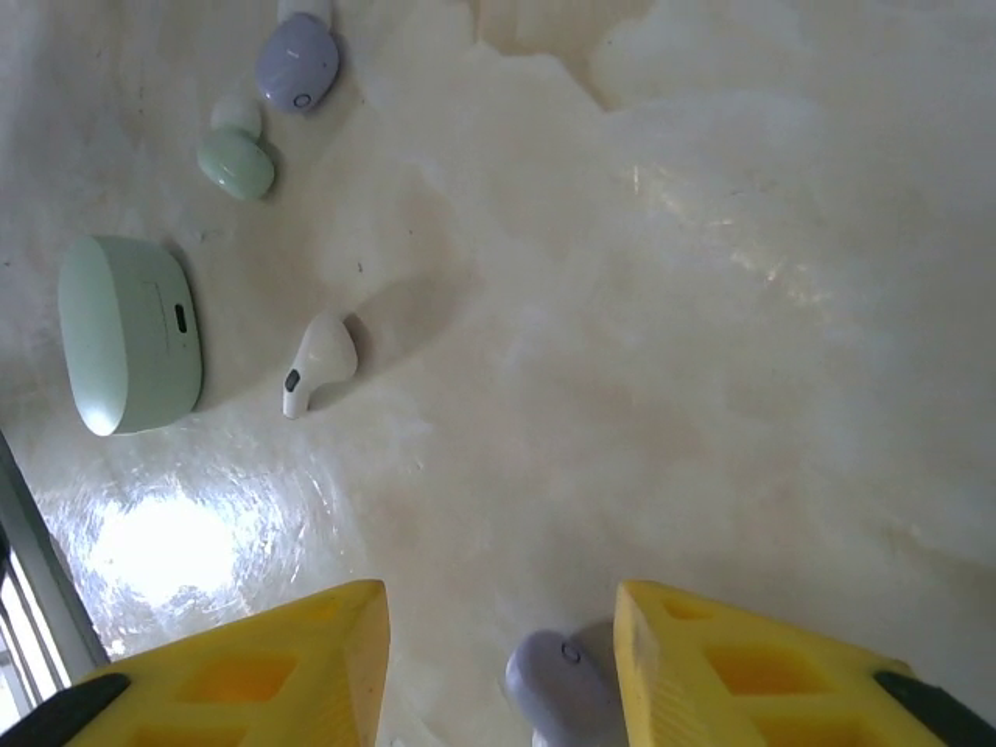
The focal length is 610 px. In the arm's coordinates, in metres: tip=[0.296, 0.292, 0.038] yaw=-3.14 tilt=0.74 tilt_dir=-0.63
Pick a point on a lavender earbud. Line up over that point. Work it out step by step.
Lavender earbud: pixel (553, 685)
Spot straight below the gripper: (585, 563)
Gap right in the image: about -0.002 m
Gap up in the image: about -0.021 m
Image right, in the arm's axes = (cos(yaw), sin(yaw)) = (cos(-3.14), sin(-3.14)) = (-1.000, -0.002)
Image up, in the arm's axes = (-sin(yaw), cos(yaw)) = (0.002, -1.000)
Move = gap right * image right + gap up * image up = -0.002 * (-1.000, -0.002) + (-0.021) * (0.002, -1.000) = (0.002, 0.021) m
Goal = tip + move = (0.296, 0.292) + (0.002, 0.021) = (0.298, 0.313) m
Length of the move = sqrt(0.002^2 + 0.021^2) = 0.021 m
Already lined up (within 0.02 m)? 0.021 >= 0.02, so no
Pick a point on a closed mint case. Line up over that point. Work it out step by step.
Closed mint case: pixel (133, 332)
Spot straight below the gripper: (585, 563)
Gap right in the image: about -0.127 m
Gap up in the image: about 0.045 m
Image right, in the arm's axes = (cos(yaw), sin(yaw)) = (cos(-3.14), sin(-3.14)) = (-1.000, -0.002)
Image up, in the arm's axes = (-sin(yaw), cos(yaw)) = (0.002, -1.000)
Move = gap right * image right + gap up * image up = -0.127 * (-1.000, -0.002) + 0.045 * (0.002, -1.000) = (0.127, -0.045) m
Goal = tip + move = (0.296, 0.292) + (0.127, -0.045) = (0.423, 0.247) m
Length of the move = sqrt(0.127^2 + (-0.045)^2) = 0.135 m
Already lined up (within 0.02 m)? 0.135 >= 0.02, so no
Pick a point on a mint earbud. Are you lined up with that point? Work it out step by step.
Mint earbud: pixel (237, 162)
Spot straight below the gripper: (585, 563)
Gap right in the image: about -0.090 m
Gap up in the image: about 0.087 m
Image right, in the arm's axes = (cos(yaw), sin(yaw)) = (cos(-3.14), sin(-3.14)) = (-1.000, -0.002)
Image up, in the arm's axes = (-sin(yaw), cos(yaw)) = (0.002, -1.000)
Move = gap right * image right + gap up * image up = -0.090 * (-1.000, -0.002) + 0.087 * (0.002, -1.000) = (0.090, -0.087) m
Goal = tip + move = (0.296, 0.292) + (0.090, -0.087) = (0.386, 0.205) m
Length of the move = sqrt(0.090^2 + (-0.087)^2) = 0.125 m
Lined up (within 0.02 m)? 0.125 >= 0.02, so no
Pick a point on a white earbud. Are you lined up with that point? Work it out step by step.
White earbud: pixel (319, 363)
Spot straight below the gripper: (585, 563)
Gap right in the image: about -0.061 m
Gap up in the image: about 0.037 m
Image right, in the arm's axes = (cos(yaw), sin(yaw)) = (cos(-3.14), sin(-3.14)) = (-1.000, -0.002)
Image up, in the arm's axes = (-sin(yaw), cos(yaw)) = (0.002, -1.000)
Move = gap right * image right + gap up * image up = -0.061 * (-1.000, -0.002) + 0.037 * (0.002, -1.000) = (0.061, -0.037) m
Goal = tip + move = (0.296, 0.292) + (0.061, -0.037) = (0.357, 0.255) m
Length of the move = sqrt(0.061^2 + (-0.037)^2) = 0.071 m
Lined up (within 0.02 m)? 0.071 >= 0.02, so no
